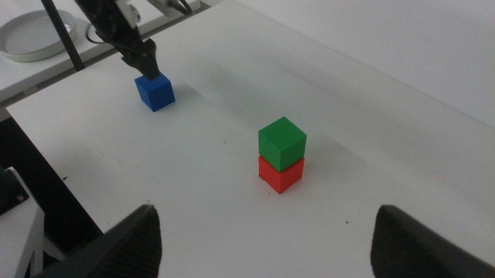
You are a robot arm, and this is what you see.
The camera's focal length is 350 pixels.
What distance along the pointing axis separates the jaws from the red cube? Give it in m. 0.371
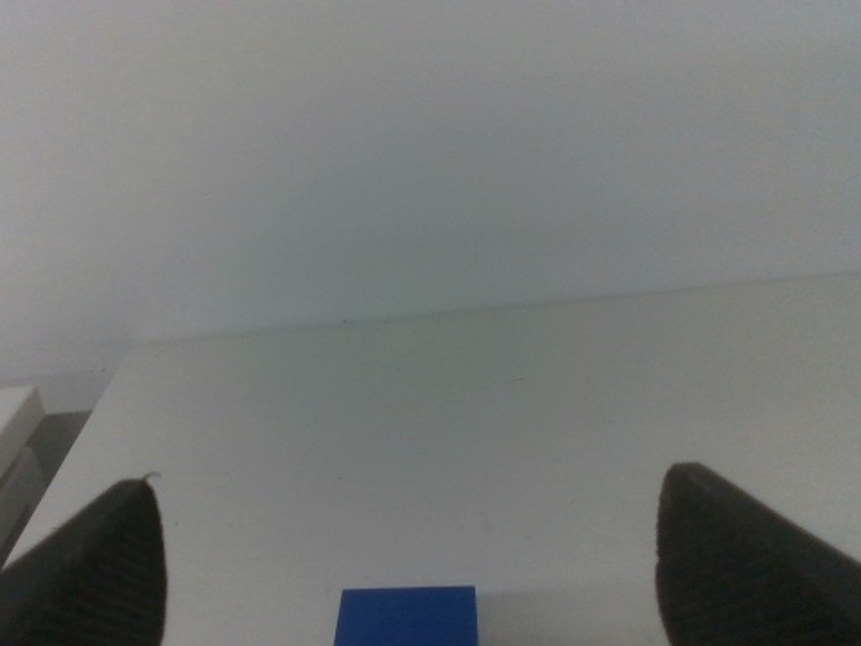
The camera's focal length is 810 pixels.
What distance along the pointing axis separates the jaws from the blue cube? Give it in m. 0.134
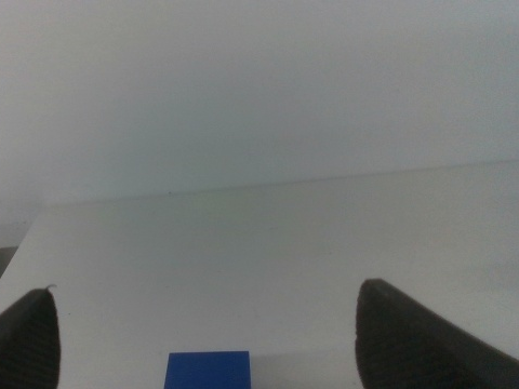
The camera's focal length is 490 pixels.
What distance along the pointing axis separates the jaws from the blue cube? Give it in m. 0.134
